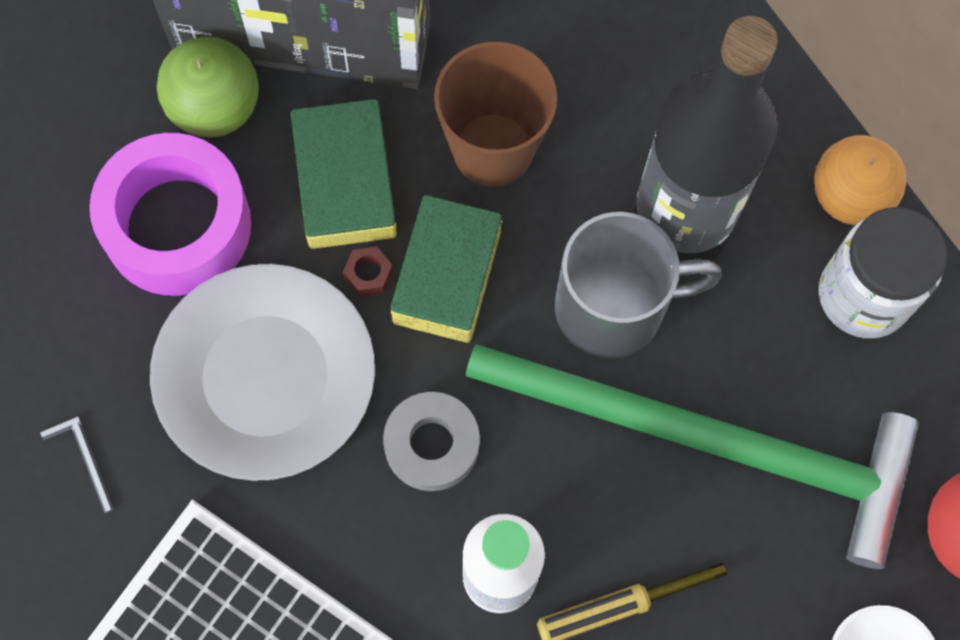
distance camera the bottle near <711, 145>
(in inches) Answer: Roughly 38.0 inches from the viewpoint.
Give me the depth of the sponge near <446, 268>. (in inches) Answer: I'd say 44.1 inches.
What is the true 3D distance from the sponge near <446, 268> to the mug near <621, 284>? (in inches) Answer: 5.4 inches or so.
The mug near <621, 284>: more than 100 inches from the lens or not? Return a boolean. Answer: false
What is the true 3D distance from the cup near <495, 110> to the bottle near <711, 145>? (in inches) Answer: It comes to 10.4 inches.
